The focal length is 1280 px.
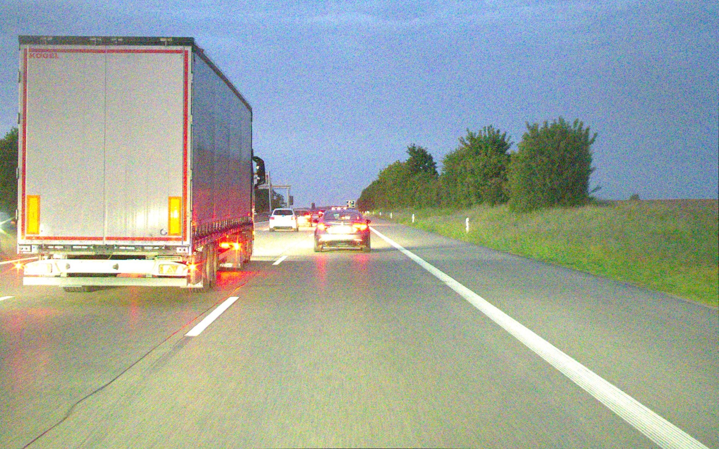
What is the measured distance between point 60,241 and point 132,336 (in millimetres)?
3216

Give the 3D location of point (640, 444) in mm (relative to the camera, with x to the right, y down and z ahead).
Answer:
(1814, 1427, 8214)

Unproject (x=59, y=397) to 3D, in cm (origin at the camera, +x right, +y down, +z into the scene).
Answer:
(-236, 140, 1015)

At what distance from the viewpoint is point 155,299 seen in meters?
20.2

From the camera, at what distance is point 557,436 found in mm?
8479

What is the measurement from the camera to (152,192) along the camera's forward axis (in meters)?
17.5

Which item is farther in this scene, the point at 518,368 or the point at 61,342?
the point at 61,342

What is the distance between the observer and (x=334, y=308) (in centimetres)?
1899

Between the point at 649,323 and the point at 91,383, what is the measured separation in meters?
8.54

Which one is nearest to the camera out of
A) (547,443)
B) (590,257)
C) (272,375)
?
(547,443)

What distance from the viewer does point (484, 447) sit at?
822 cm

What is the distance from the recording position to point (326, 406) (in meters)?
9.71

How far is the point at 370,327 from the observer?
52.7ft

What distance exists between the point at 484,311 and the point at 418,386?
7.55 meters

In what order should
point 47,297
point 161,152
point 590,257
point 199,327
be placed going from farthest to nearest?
point 590,257, point 47,297, point 161,152, point 199,327

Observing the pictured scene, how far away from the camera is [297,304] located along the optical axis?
19.5 meters

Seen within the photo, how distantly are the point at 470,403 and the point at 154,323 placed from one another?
7401 millimetres

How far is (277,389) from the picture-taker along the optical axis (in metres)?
10.6

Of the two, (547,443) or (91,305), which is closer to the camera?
(547,443)

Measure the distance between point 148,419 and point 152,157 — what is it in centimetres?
873

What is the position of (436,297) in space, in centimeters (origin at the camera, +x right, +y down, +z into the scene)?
(129, 126, 2082)

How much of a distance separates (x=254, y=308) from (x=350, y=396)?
8616 mm
